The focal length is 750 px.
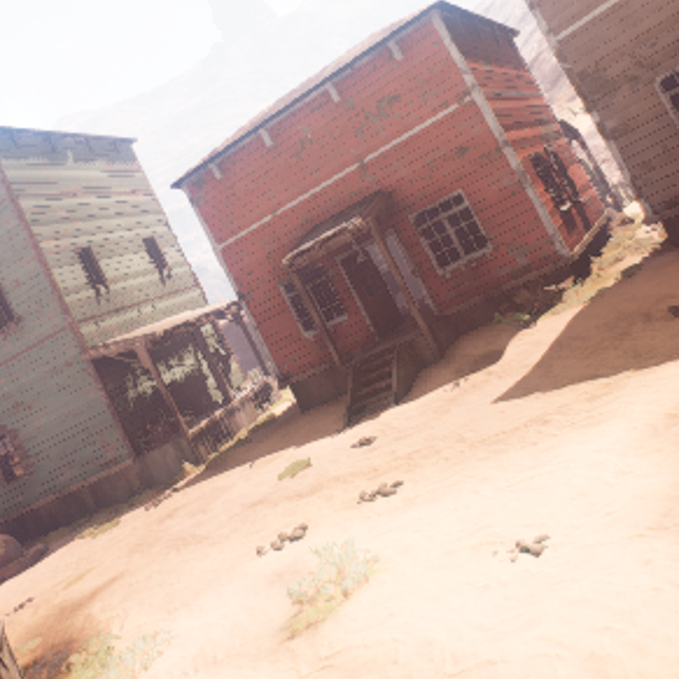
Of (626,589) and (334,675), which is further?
(334,675)

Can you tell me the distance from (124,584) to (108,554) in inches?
132

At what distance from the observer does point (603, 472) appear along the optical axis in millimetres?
7376

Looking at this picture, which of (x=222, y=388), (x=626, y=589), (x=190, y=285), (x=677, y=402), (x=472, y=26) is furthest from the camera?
(x=190, y=285)

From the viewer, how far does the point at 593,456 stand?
26.0 feet

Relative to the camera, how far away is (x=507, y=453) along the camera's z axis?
9.24m

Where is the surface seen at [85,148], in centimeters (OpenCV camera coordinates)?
(-875, -660, 2410)

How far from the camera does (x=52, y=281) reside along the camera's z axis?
65.1 feet

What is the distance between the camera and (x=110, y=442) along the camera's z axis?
20376 millimetres

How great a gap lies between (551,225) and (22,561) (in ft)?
48.1

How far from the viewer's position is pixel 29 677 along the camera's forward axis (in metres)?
9.85

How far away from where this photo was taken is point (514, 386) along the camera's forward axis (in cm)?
1223

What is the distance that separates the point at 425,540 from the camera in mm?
7820

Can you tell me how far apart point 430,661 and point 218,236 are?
15.5 metres

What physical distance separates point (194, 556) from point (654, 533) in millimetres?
7161

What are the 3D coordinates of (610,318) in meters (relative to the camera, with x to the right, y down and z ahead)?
(4.30, -0.45, 12.77)

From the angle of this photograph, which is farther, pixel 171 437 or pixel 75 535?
pixel 171 437

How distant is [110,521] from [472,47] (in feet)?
47.7

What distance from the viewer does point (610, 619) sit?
517 centimetres

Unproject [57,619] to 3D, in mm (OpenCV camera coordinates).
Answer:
(-4522, 4341, 11986)

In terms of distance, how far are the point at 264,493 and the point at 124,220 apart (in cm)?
1458

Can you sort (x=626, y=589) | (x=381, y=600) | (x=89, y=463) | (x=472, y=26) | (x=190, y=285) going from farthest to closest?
(x=190, y=285) > (x=89, y=463) > (x=472, y=26) > (x=381, y=600) > (x=626, y=589)

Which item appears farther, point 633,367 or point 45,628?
point 45,628
